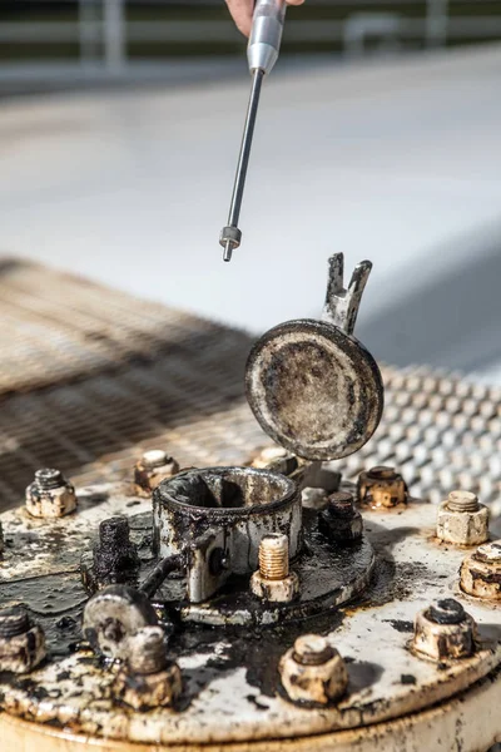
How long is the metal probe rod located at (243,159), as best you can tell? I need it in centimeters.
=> about 10.1 centimetres
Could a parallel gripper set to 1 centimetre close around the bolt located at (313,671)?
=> no
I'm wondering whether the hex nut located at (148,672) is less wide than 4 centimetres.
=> yes
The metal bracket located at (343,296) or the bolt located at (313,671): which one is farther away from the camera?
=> the metal bracket
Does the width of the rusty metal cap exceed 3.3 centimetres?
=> yes
